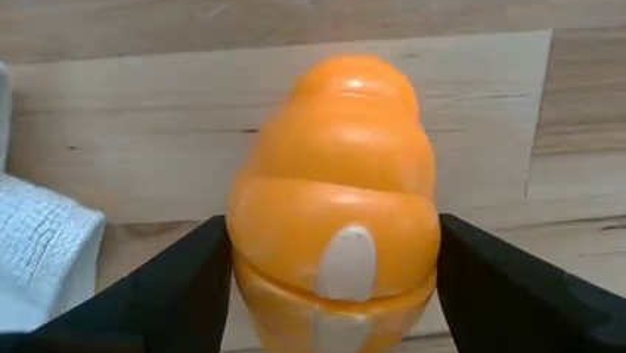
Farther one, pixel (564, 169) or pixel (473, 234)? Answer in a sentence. Pixel (564, 169) is more distant.
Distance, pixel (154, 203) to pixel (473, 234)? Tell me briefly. About 3.1 in apart.
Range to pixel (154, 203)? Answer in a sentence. I'd estimate 4.9 in.
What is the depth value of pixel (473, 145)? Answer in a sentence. I'd estimate 4.8 in.
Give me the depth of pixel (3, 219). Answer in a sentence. That's 4.0 in.
